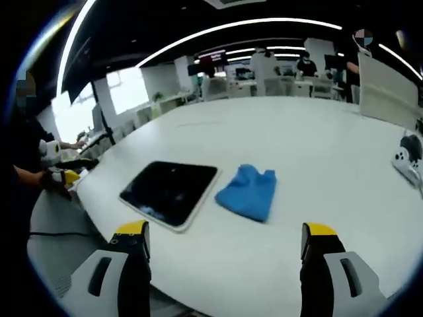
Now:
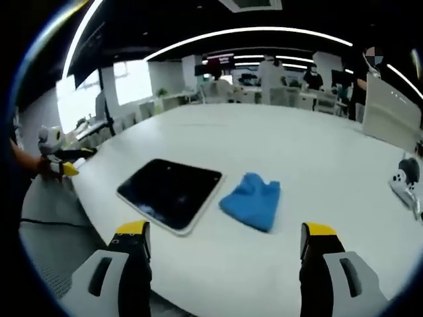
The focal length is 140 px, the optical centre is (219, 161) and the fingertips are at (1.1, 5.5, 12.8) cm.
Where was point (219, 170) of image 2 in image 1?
[215, 165]
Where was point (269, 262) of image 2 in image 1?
[267, 253]
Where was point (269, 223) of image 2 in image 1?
[266, 213]
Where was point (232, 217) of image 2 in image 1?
[228, 210]
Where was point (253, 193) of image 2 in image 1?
[248, 184]
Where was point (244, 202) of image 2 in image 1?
[239, 194]
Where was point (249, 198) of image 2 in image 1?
[244, 189]
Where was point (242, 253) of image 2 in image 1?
[239, 246]
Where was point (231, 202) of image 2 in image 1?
[227, 195]
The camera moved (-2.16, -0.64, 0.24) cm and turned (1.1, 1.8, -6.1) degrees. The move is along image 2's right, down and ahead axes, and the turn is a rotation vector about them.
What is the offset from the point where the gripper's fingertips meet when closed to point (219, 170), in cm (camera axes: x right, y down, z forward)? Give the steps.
Same point in image 1: (215, 165)
Lens distortion: small
Without the rotation = (215, 165) rotated by (-1.1, -1.8, 6.1) degrees = (210, 167)
Disparity in x = 210 - 219 = -9 px, too small to triangulate
Estimated depth ≈ 32.1 cm
Right of the camera = (x - centre x) · depth / focal length = (219 - 219) · 32.1 / 140 = 0.0 cm
Down from the camera = (y - centre y) · depth / focal length = (170 - 161) · 32.1 / 140 = 2.1 cm
From the fingertips = (right, down, depth) - fingertips = (0.0, 2.1, 32.1) - (1.1, 5.5, 12.8) = (-1.1, -3.4, 19.3) cm
Between the fingers? no
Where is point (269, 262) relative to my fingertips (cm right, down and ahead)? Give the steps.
Same point in image 1: (267, 253)
Lens distortion: too large to triangulate
Estimated depth ≈ 13.8 cm
Right of the camera ≈ 6.5 cm
Down from the camera ≈ 13.2 cm
From the fingertips = (right, down, depth) - fingertips = (6.5, 13.2, 13.8) - (1.1, 5.5, 12.8) = (5.4, 7.7, 1.0) cm
Between the fingers? no
